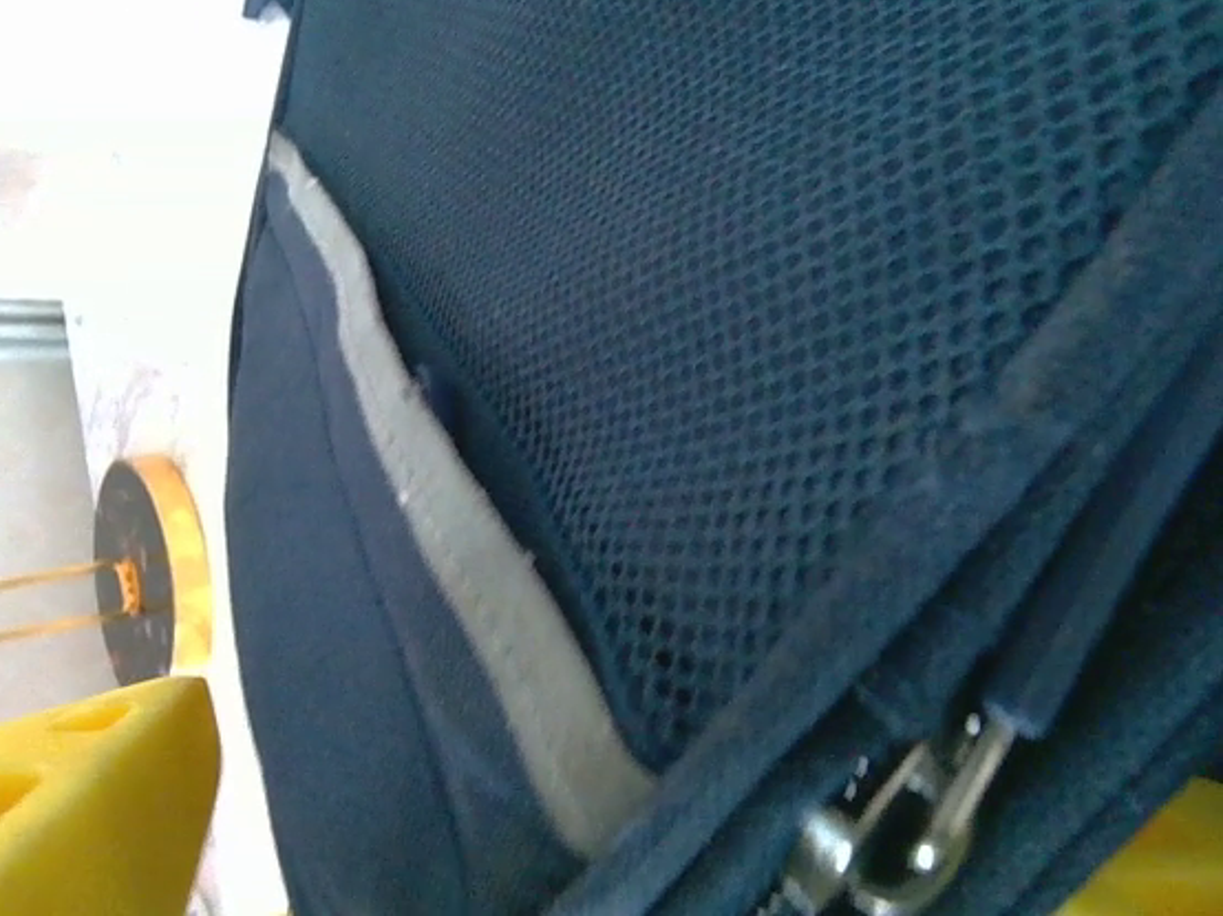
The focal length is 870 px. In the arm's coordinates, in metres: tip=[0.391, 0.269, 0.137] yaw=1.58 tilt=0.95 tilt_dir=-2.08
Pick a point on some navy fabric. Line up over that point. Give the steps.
Navy fabric: at (407, 811)
Spot straight below the gripper: (521, 728)
Offset right in the image ≈ -0.008 m
Offset up in the image ≈ -0.010 m
Image right, in the arm's axes = (cos(yaw), sin(yaw)) = (cos(1.58), sin(1.58)) = (-0.009, 1.000)
Image up, in the arm's axes = (-sin(yaw), cos(yaw)) = (-1.000, -0.009)
Move = offset right × image right + offset up × image up = -0.008 × (-0.009, 1.000) + (-0.010) × (-1.000, -0.009) = (0.010, -0.008) m
Goal = tip + move = (0.391, 0.269) + (0.010, -0.008) = (0.401, 0.261) m
Length of the move = √(0.010² + (-0.008)²) = 0.013 m
Already lined up (within 0.02 m)? 0.013 < 0.02, so yes
